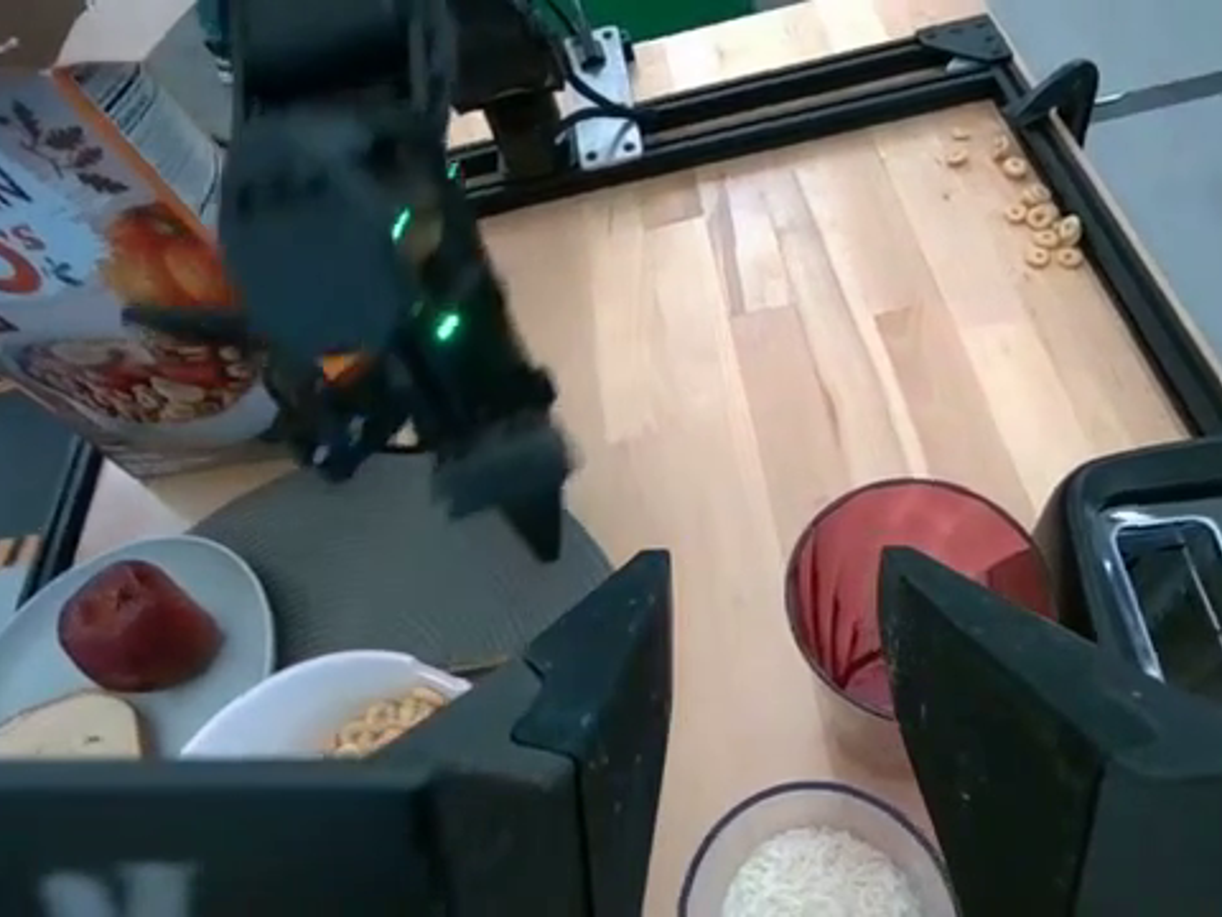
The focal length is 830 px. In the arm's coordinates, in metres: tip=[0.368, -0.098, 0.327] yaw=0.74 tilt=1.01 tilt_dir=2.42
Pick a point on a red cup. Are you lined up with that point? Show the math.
Red cup: pixel (920, 513)
Spot straight below the gripper: (827, 891)
Offset right in the image ≈ 0.049 m
Offset up in the image ≈ 0.119 m
Image right, in the arm's axes = (cos(yaw), sin(yaw)) = (cos(0.74), sin(0.74)) = (0.738, 0.674)
Image up, in the arm's axes = (-sin(yaw), cos(yaw)) = (-0.674, 0.738)
Move = offset right × image right + offset up × image up = 0.049 × (0.738, 0.674) + 0.119 × (-0.674, 0.738) = (-0.044, 0.121) m
Target = tip + move = (0.368, -0.098) + (-0.044, 0.121) = (0.324, 0.023) m
Length of the move = √((-0.044)² + 0.121²) = 0.129 m
Lined up (within 0.02 m)? 0.129 ≥ 0.02, so no
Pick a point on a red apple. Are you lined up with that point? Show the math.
Red apple: pixel (138, 635)
Spot straight below the gripper: (827, 891)
Offset right in the image ≈ -0.344 m
Offset up in the image ≈ 0.130 m
Image right, in the arm's axes = (cos(yaw), sin(yaw)) = (cos(0.74), sin(0.74)) = (0.738, 0.674)
Image up, in the arm's axes = (-sin(yaw), cos(yaw)) = (-0.674, 0.738)
Move = offset right × image right + offset up × image up = -0.344 × (0.738, 0.674) + 0.130 × (-0.674, 0.738) = (-0.341, -0.136) m
Target = tip + move = (0.368, -0.098) + (-0.341, -0.136) = (0.027, -0.234) m
Length of the move = √((-0.341)² + (-0.136)²) = 0.367 m
Lined up (within 0.02 m)? 0.367 ≥ 0.02, so no
